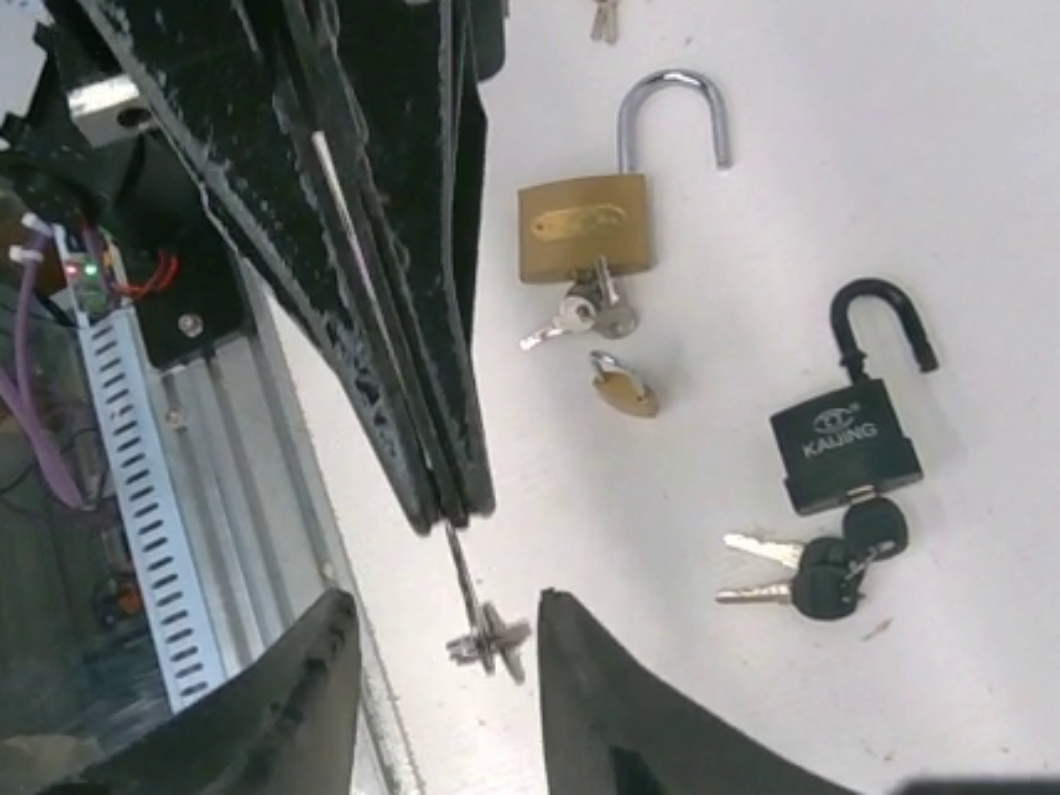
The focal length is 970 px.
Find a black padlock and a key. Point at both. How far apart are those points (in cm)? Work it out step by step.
Black padlock: at (848, 451), depth ≈ 42.9 cm
Key: at (877, 531), depth ≈ 42.5 cm
Difference across the image ≈ 3.7 cm
Depth difference = 42.9 − 42.5 = 0.4 cm
Straight-line distance = √(difference across the image² + depth difference²) = √(3.7² + 0.4²) = 3.7 cm
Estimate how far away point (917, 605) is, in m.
0.43
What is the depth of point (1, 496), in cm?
99.0
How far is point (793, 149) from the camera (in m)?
0.49
